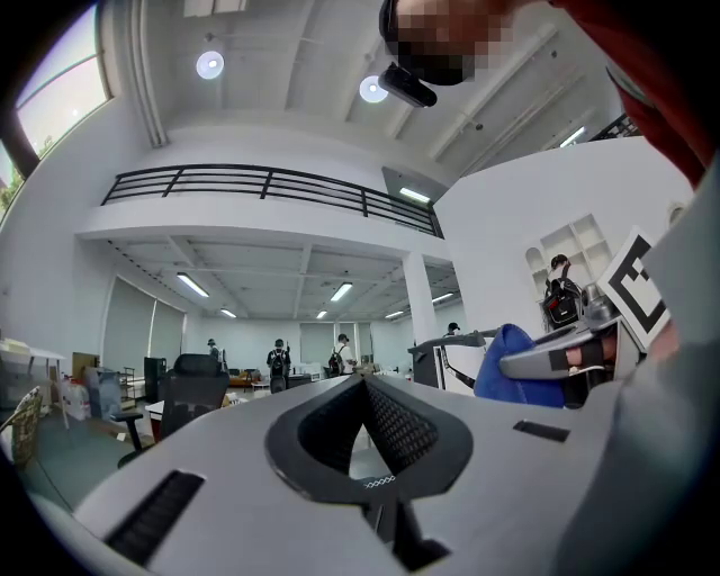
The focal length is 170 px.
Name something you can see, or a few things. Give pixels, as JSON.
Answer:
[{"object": "cloth", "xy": [509, 389]}]

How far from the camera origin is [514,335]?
0.15 m

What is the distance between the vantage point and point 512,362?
13.1cm
